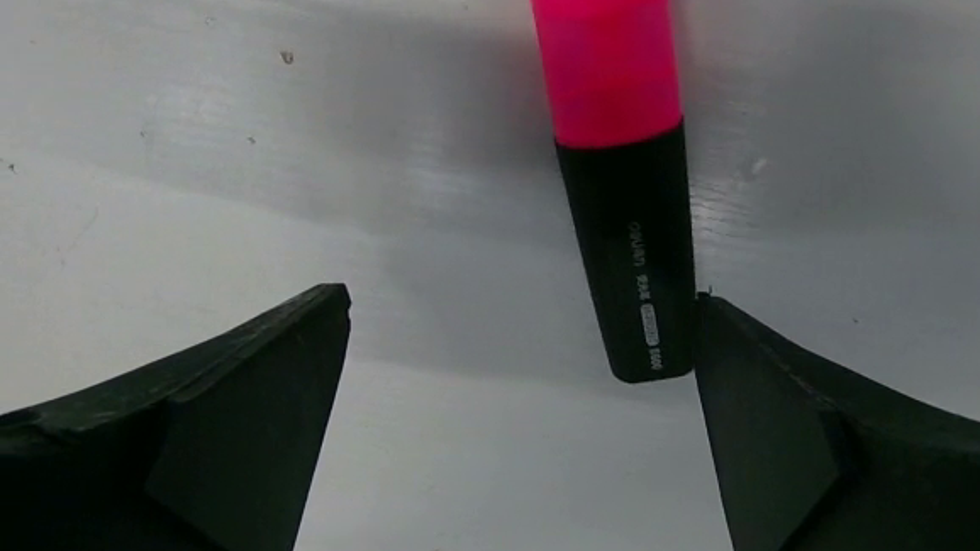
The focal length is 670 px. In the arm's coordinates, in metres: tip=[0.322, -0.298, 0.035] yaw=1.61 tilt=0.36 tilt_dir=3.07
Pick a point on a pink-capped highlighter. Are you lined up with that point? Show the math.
Pink-capped highlighter: pixel (601, 16)
Where the gripper would land: (515, 252)
Offset right in the image ≈ 0.017 m
Offset up in the image ≈ 0.061 m
Image right, in the arm's axes = (cos(yaw), sin(yaw)) = (cos(1.61), sin(1.61)) = (-0.039, 0.999)
Image up, in the arm's axes = (-sin(yaw), cos(yaw)) = (-0.999, -0.039)
Move = offset right × image right + offset up × image up = 0.017 × (-0.039, 0.999) + 0.061 × (-0.999, -0.039) = (-0.062, 0.015) m
Target = tip + move = (0.322, -0.298) + (-0.062, 0.015) = (0.260, -0.283) m
Distance to move = √((-0.062)² + 0.015²) = 0.064 m
Lined up (within 0.02 m)? 0.064 ≥ 0.02, so no
